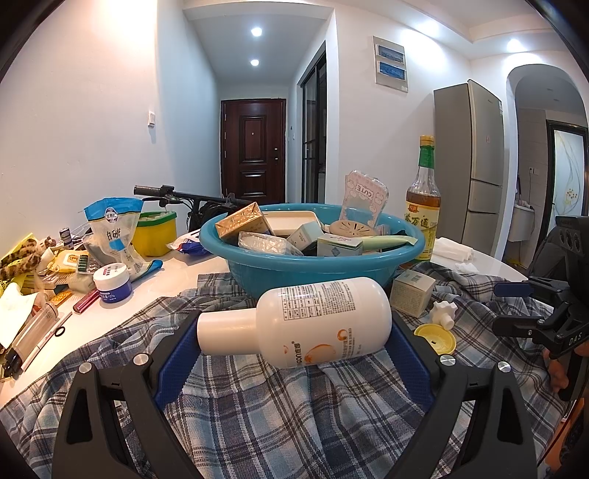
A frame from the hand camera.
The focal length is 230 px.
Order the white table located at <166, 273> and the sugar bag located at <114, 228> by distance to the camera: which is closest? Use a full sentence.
Weighing the white table located at <166, 273> against the sugar bag located at <114, 228> for camera distance, the nearer is the sugar bag.
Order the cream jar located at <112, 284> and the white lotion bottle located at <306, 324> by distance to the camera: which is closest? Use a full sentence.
Weighing the cream jar located at <112, 284> against the white lotion bottle located at <306, 324> for camera distance, the nearer is the white lotion bottle.
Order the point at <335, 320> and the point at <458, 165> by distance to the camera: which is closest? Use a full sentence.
Weighing the point at <335, 320> against the point at <458, 165> for camera distance, the nearer is the point at <335, 320>.
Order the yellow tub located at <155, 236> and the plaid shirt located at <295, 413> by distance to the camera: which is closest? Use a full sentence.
Weighing the yellow tub located at <155, 236> against the plaid shirt located at <295, 413> for camera distance, the nearer is the plaid shirt.
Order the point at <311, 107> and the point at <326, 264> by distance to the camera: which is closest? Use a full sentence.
Weighing the point at <311, 107> against the point at <326, 264> for camera distance, the nearer is the point at <326, 264>.
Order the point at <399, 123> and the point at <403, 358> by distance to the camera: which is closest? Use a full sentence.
Weighing the point at <399, 123> against the point at <403, 358> for camera distance, the nearer is the point at <403, 358>.
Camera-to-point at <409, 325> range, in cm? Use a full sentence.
The range from the camera to the point at <409, 325> is 25.8 cm.
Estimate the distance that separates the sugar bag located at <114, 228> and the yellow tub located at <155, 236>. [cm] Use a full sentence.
The distance separating the sugar bag located at <114, 228> and the yellow tub located at <155, 236> is roughly 13.8 cm.
